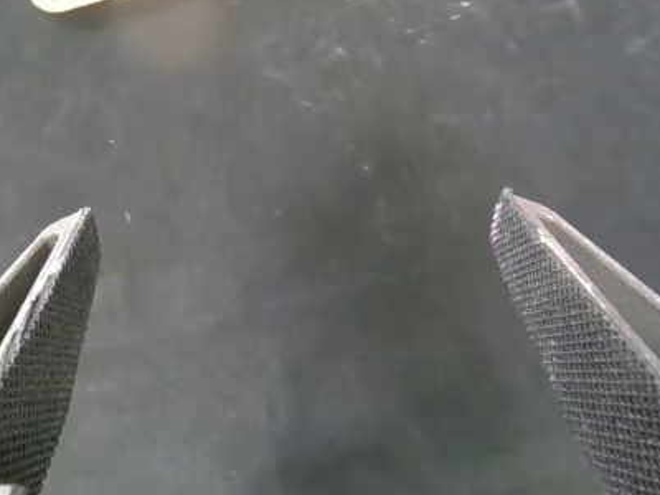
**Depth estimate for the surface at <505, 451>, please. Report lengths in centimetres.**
33.4 cm

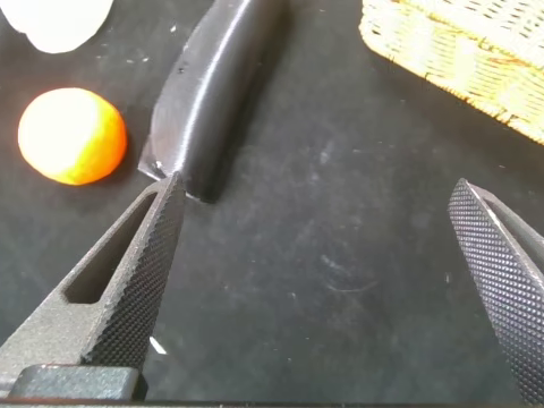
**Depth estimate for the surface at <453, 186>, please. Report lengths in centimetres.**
23.6 cm

